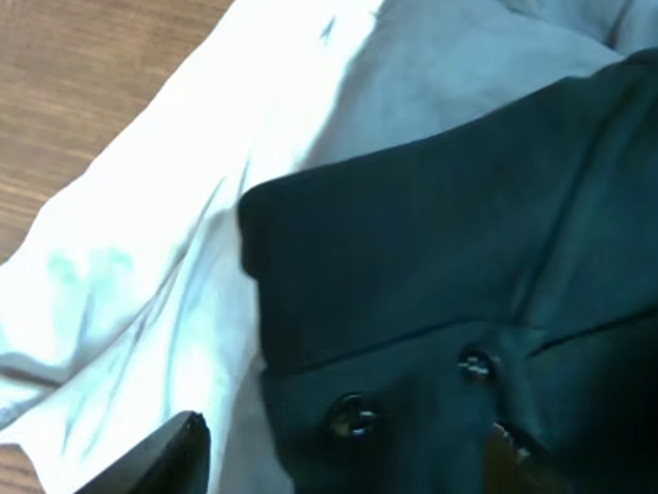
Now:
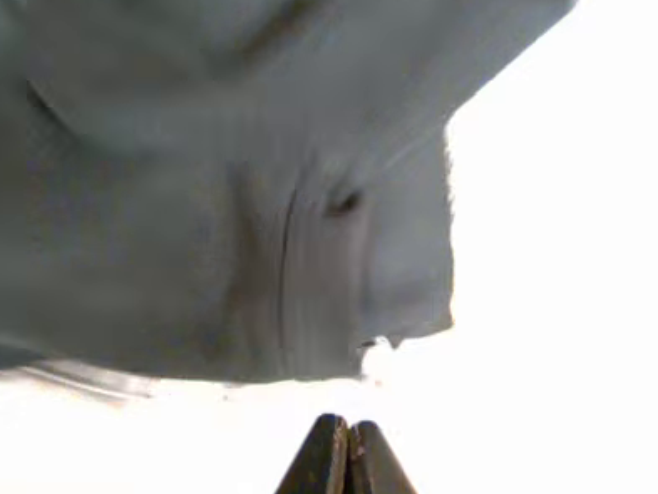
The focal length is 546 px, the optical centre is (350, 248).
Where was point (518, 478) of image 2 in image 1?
out of view
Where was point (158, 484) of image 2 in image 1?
out of view
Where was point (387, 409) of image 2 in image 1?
out of view
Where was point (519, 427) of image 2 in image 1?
out of view
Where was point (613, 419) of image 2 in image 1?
out of view
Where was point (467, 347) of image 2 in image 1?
out of view
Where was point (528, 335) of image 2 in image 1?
out of view
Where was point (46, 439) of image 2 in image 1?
out of view
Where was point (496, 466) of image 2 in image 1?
out of view
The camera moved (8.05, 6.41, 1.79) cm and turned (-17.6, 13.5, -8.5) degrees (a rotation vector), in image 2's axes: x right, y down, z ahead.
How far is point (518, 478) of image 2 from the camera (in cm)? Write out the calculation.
Match in image 1: out of view, so can't triangulate
Depth: about 30.6 cm
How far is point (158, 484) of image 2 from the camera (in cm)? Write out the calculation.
Match in image 1: out of view, so can't triangulate
Depth: about 26.0 cm
